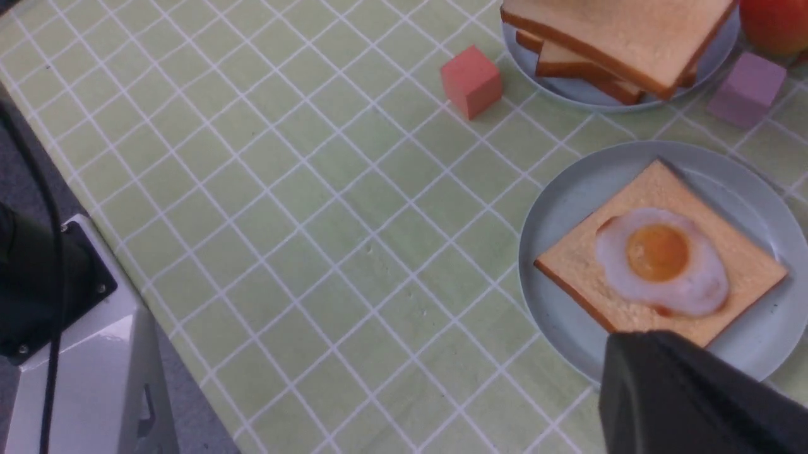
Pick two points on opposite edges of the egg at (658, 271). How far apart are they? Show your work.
Actual size ≈ 6.7 cm
Edges: (647, 304), (679, 215)
Size in the image = √((679 - 647)² + (304 - 215)²) = 95 px
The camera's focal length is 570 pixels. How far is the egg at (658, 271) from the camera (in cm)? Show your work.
Distance = focal length × actual size / size in the image = 570 × 6.7 / 95 = 40.2 cm
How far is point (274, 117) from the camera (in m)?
0.508
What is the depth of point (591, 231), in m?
0.402
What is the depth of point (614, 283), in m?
0.385
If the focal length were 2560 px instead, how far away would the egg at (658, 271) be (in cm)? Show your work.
Distance = focal length × actual size / size in the image = 2560 × 6.7 / 95 = 180.5 cm
